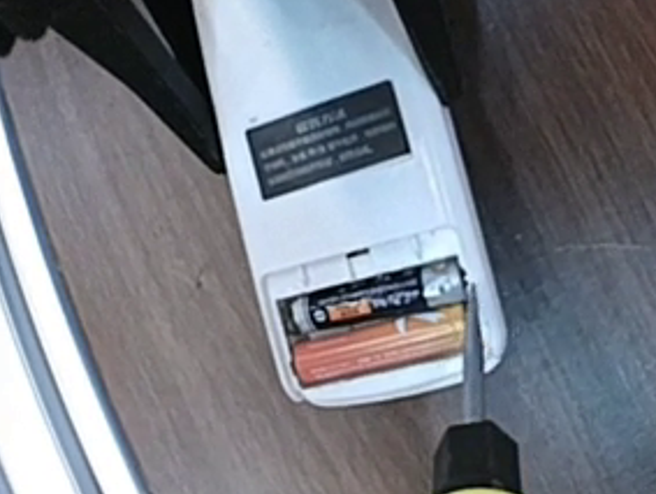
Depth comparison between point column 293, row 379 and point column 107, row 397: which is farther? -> point column 107, row 397
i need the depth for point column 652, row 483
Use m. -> 0.187
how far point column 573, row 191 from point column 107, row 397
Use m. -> 0.140
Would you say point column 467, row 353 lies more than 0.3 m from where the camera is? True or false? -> false
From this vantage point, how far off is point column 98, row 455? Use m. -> 0.213
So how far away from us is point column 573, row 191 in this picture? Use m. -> 0.200
